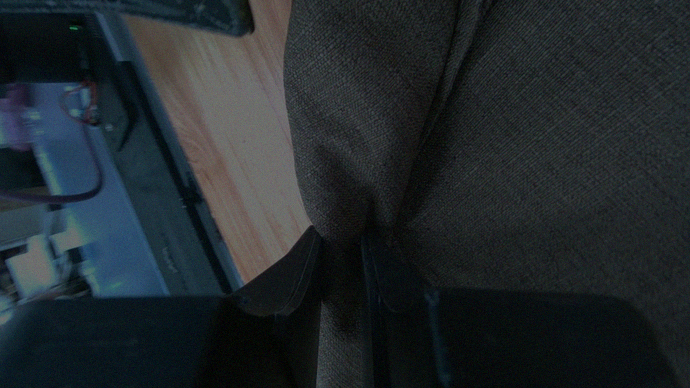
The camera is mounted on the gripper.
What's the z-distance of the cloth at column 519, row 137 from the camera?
10.9 cm or so.
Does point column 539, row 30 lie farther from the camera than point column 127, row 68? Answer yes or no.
No
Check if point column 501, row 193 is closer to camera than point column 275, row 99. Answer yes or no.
Yes
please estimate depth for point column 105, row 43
Depth: 31.5 cm.
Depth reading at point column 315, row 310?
About 9.4 cm from the camera.
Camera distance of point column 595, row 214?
Estimated at 10.1 cm.
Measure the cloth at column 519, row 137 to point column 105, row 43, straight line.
They're about 36.2 cm apart.
